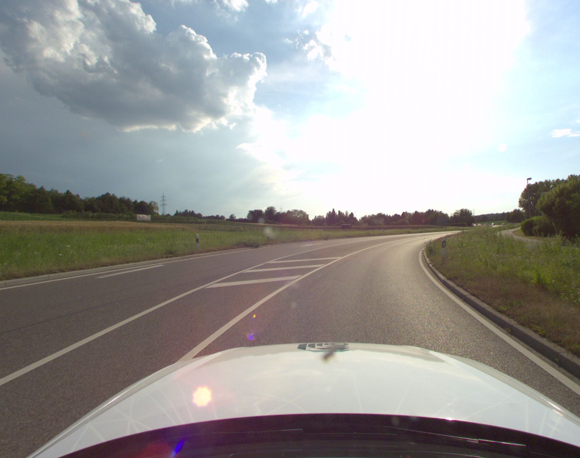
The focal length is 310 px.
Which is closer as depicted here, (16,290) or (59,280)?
(16,290)

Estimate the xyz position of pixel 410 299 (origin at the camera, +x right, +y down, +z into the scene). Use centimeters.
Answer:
(258, 148, 639)

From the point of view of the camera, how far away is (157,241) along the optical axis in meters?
20.0

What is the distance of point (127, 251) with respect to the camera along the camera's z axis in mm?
15504

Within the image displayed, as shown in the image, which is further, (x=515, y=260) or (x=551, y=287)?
(x=515, y=260)

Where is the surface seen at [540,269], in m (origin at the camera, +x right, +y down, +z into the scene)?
(5.54, 0.89, 6.36)

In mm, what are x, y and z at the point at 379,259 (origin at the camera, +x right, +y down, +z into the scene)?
(4300, 1417, 14431)

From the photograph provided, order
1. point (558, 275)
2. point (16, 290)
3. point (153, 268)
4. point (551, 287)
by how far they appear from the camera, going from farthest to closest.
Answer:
point (153, 268) > point (16, 290) > point (558, 275) > point (551, 287)

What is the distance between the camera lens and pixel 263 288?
7.82 metres

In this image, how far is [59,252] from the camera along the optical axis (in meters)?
13.4

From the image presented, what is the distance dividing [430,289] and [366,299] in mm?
1998

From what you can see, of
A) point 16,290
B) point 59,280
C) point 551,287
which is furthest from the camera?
point 59,280

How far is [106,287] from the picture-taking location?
27.2ft

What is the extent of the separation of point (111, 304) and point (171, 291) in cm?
138

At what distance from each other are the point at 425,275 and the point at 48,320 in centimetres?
914

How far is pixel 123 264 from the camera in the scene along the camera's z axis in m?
12.0

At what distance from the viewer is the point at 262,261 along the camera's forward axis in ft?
46.0

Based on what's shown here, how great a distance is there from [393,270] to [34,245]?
1388cm

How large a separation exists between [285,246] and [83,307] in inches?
739

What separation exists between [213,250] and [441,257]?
11.9 m

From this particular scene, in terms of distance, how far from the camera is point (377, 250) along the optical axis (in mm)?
19152

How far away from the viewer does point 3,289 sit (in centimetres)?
816

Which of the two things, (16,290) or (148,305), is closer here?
(148,305)
